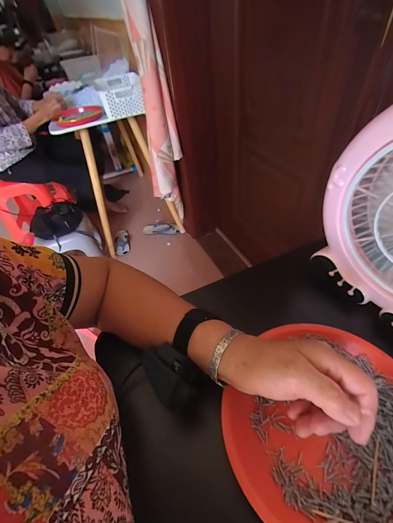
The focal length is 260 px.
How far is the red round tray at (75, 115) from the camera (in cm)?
117.7
